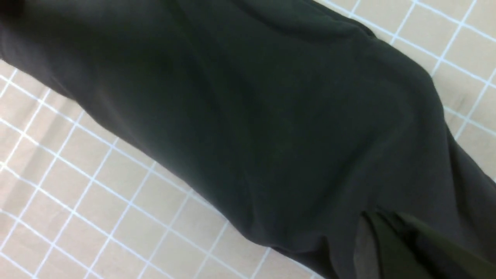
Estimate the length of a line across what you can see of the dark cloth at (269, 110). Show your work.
True size ≈ 21.7 cm
Opposite edges: (206, 198), (340, 15)
Apparent size = sqrt((340 - 206)^2 + (198 - 15)^2) = 227 px
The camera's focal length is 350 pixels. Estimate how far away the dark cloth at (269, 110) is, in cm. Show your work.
Depth = focal length * true size / apparent size = 350 * 21.7 / 227 = 33.5 cm
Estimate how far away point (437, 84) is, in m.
0.335
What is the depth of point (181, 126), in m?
0.324
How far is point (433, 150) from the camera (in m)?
0.313
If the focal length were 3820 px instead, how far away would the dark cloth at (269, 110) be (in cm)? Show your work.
Depth = focal length * true size / apparent size = 3820 * 21.7 / 227 = 365.2 cm
